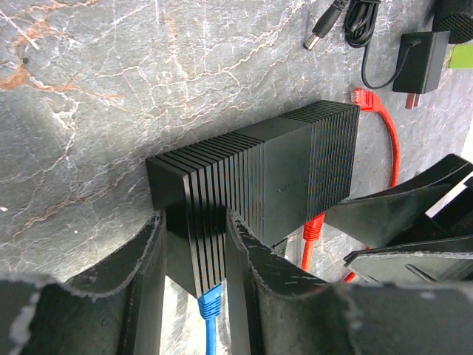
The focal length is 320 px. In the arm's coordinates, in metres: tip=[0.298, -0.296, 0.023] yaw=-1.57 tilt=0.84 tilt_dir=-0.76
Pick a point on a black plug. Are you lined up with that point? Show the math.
Black plug: pixel (417, 79)
Spot straight below the gripper: (195, 218)
Gap right in the picture ~ 0.235 m
Gap up in the picture ~ 0.061 m
Picture right, in the arm's axes = (cos(yaw), sin(yaw)) = (cos(-1.57), sin(-1.57)) = (0.001, -1.000)
Picture up, in the arm's axes = (-sin(yaw), cos(yaw)) = (1.000, 0.001)
Move = gap right * picture right + gap up * picture up = 0.235 * (0.001, -1.000) + 0.061 * (1.000, 0.001) = (0.061, -0.235) m
Goal = tip + move = (0.298, -0.296) + (0.061, -0.235) = (0.359, -0.531) m
Distance to move = sqrt(0.061**2 + (-0.235)**2) = 0.243 m
Lined up (within 0.02 m)? 0.243 >= 0.02, so no
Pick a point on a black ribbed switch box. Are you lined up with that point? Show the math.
Black ribbed switch box: pixel (270, 170)
Spot straight below the gripper: (195, 218)
Gap right in the picture ~ 0.041 m
Gap up in the picture ~ 0.018 m
Picture right, in the arm's axes = (cos(yaw), sin(yaw)) = (cos(-1.57), sin(-1.57)) = (0.001, -1.000)
Picture up, in the arm's axes = (-sin(yaw), cos(yaw)) = (1.000, 0.001)
Move = gap right * picture right + gap up * picture up = 0.041 * (0.001, -1.000) + 0.018 * (1.000, 0.001) = (0.018, -0.041) m
Goal = tip + move = (0.298, -0.296) + (0.018, -0.041) = (0.316, -0.337) m
Distance to move = sqrt(0.018**2 + (-0.041)**2) = 0.045 m
Lined up (within 0.02 m)? 0.045 >= 0.02, so no
